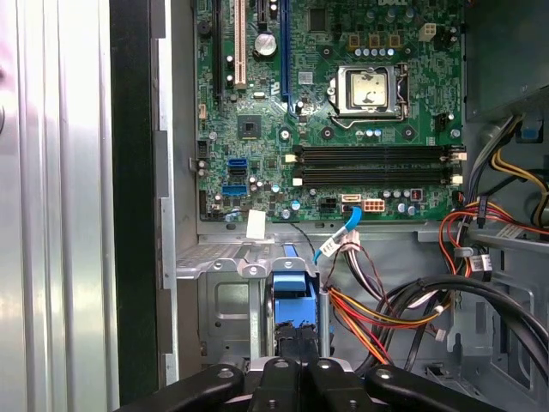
the surface at column 187, row 176 behind the disk at column 296, row 305 (depth) (mm): 109
the surface at column 386, row 350 camera range (mm): 268
the surface at column 453, row 190 vs the surface at column 149, row 358 farther: surface at column 453, row 190
the surface at column 131, row 322 distance from lens (mm): 158
the surface at column 256, row 287 vs the surface at column 529, row 87 nearer: surface at column 256, row 287
the surface at column 187, row 176 ↔ the disk at column 296, row 305 distance (mm): 158
